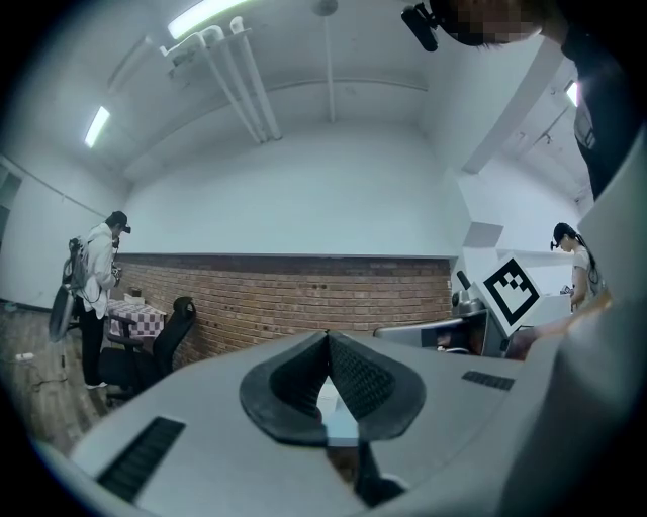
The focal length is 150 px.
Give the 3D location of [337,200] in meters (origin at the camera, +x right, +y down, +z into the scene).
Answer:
(0.093, -0.451, 1.179)

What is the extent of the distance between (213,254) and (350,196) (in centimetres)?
131.6

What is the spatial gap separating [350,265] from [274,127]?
1642mm

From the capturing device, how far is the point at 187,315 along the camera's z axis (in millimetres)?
936

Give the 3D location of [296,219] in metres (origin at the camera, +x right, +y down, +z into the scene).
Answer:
(-0.226, -0.291, 1.169)

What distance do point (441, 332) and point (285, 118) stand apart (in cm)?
233.1

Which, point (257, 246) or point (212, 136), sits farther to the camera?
point (212, 136)

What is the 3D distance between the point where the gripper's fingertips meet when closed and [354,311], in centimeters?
106.8

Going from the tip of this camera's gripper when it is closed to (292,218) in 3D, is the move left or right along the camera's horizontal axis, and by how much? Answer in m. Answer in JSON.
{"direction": "left", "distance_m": 0.268}

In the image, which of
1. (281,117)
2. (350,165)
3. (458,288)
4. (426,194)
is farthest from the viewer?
(281,117)

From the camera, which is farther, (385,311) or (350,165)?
(350,165)

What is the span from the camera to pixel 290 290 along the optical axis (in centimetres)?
117.5

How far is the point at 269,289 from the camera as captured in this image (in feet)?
3.90

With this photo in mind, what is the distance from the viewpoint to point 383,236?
107.5cm

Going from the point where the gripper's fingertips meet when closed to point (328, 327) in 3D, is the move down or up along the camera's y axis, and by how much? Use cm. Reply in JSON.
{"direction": "down", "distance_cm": 48.1}

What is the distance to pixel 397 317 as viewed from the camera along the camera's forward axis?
1.05 meters

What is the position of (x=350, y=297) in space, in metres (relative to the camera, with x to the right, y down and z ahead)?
(0.187, 0.310, 1.122)

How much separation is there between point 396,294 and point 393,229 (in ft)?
1.62

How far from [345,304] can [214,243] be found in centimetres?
123.6

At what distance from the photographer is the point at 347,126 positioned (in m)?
1.41

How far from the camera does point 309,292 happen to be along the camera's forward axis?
115.8 cm

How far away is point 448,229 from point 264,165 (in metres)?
1.80

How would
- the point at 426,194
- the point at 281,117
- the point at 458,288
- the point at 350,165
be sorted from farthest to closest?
the point at 281,117
the point at 350,165
the point at 426,194
the point at 458,288

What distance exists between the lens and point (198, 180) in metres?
1.44

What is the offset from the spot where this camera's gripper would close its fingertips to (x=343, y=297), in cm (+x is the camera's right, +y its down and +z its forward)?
(12.6, 25.7, 101.8)

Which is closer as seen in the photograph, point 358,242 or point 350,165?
point 358,242

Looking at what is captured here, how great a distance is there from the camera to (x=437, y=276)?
3.554 feet
